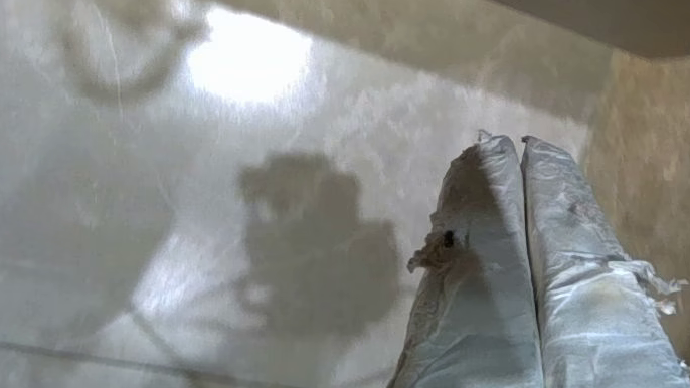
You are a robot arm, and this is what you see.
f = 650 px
Find the depth of pixel 90,38. Tell me briefly.
Close to 49.0cm.
Say how far pixel 594,99 is from pixel 268,93. Tell me briefly.
28.4cm
How far back from the lens is pixel 370,206? Answer in a sentence.
That's 54.0cm.
What distance separates pixel 432,61 from the camera? Answer in a sentence.
I'd say 53.0cm.
Tell me how far into the scene pixel 594,99 sits, measured from the camera. Tell me briefly.
Approximately 55.6cm.
Checking: how far is pixel 268,93 from my camera right now? Tell me briefly.
Roughly 51.3cm from the viewpoint.
Is pixel 334,197 less than 30cm out from the lens?
No
